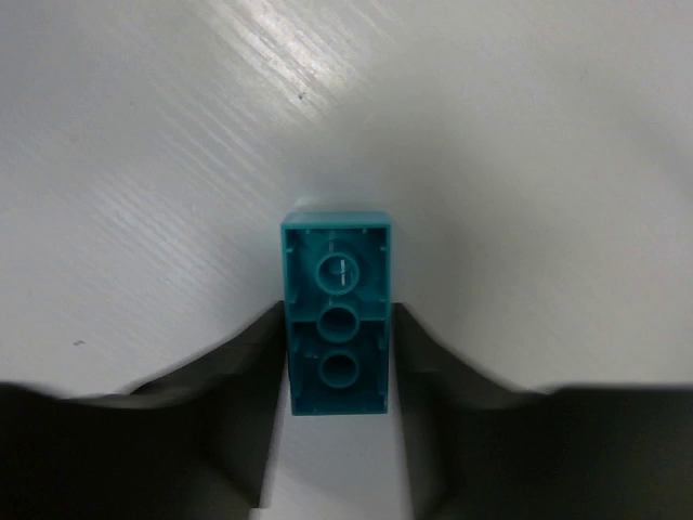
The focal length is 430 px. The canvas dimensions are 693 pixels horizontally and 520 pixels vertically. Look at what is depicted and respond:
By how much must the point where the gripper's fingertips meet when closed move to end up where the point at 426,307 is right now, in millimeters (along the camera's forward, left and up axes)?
(3, -31, 1)

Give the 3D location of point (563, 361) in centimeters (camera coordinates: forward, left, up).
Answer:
(16.1, -7.9, -4.0)

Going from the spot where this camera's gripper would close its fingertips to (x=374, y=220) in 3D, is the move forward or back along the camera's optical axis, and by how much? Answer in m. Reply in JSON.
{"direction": "back", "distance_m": 0.021}

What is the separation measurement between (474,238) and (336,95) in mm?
66

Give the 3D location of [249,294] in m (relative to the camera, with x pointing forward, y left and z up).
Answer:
(0.149, 0.037, -0.013)

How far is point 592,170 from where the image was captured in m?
0.14

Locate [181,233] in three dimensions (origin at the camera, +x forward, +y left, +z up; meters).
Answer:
(0.142, 0.058, 0.008)

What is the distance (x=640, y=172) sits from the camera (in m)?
0.14

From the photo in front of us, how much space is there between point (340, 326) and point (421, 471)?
0.07 m

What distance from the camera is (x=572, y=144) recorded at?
0.454 ft

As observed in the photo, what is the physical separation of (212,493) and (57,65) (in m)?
0.13

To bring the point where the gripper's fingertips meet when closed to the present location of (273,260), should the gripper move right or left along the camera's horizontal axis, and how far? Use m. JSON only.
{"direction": "left", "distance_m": 0.022}

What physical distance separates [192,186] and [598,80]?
134 millimetres

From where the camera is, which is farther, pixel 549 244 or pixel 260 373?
pixel 549 244

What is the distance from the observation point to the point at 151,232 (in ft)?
0.46

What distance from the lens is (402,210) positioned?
142 mm

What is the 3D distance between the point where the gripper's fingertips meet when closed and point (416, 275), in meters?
0.03

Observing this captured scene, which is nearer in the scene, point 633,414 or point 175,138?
point 633,414

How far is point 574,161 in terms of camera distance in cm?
14.0

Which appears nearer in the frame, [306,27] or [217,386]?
[217,386]

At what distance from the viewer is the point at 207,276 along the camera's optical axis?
14.6 centimetres

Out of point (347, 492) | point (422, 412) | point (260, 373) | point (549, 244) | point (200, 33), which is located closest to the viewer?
point (422, 412)

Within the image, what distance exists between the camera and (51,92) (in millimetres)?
128

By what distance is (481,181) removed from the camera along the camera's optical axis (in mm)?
141

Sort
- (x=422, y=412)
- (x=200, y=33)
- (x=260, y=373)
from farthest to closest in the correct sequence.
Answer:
(x=200, y=33) → (x=260, y=373) → (x=422, y=412)

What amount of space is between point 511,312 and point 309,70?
108mm

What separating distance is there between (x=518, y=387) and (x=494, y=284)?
0.04m
